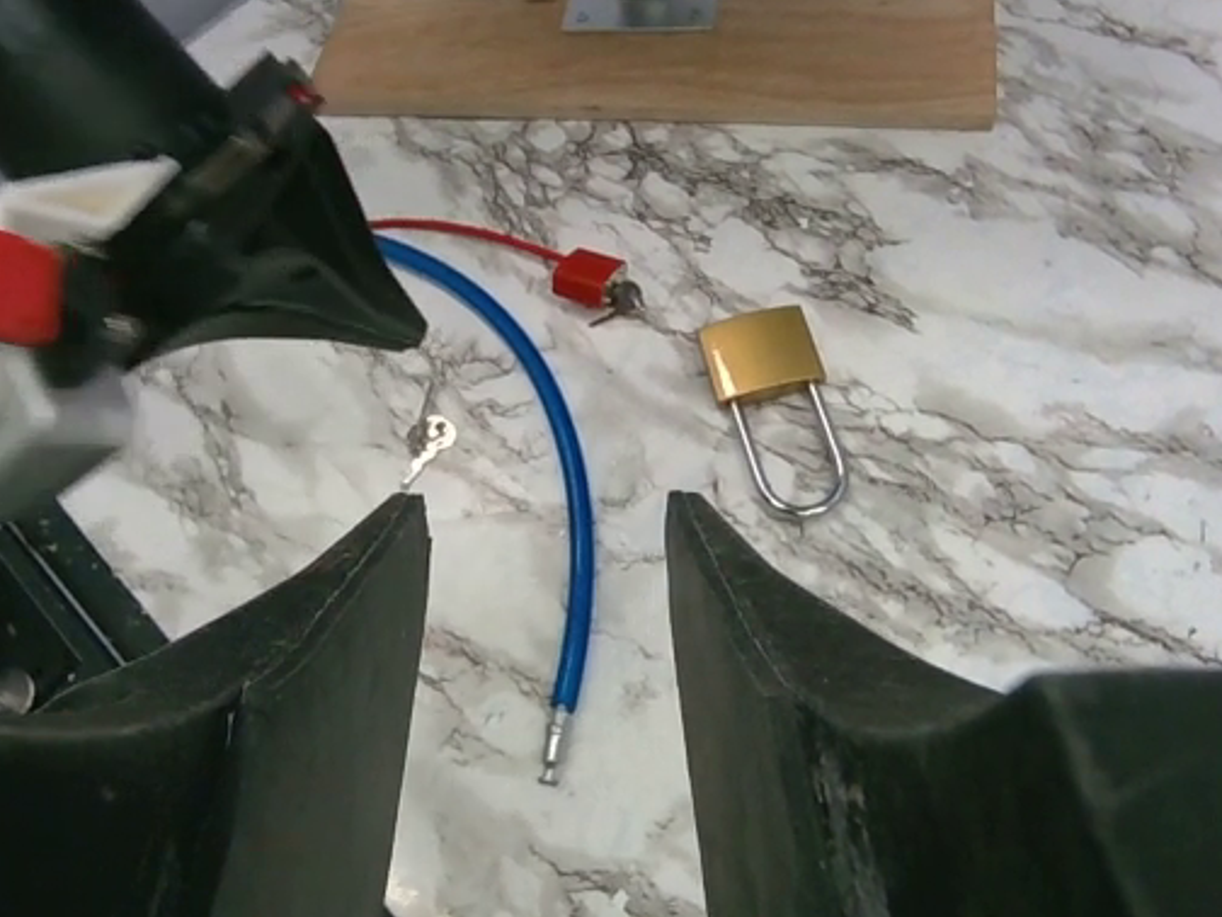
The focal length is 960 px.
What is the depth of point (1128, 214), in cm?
51.2
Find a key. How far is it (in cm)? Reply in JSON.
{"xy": [440, 433], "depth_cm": 51.8}
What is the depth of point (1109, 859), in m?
0.031
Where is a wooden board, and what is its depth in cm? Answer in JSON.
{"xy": [854, 20], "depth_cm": 59.3}
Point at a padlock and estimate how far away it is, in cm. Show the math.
Pixel: (762, 355)
Edge pixels: (749, 313), (808, 518)
Span in pixels = sqrt((808 - 749)^2 + (518 - 313)^2) = 213 px
Physical span ≈ 11.2 cm
Depth = focal length * physical span / span in pixels = 960 * 11.2 / 213 = 50.5 cm
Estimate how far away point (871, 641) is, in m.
0.088
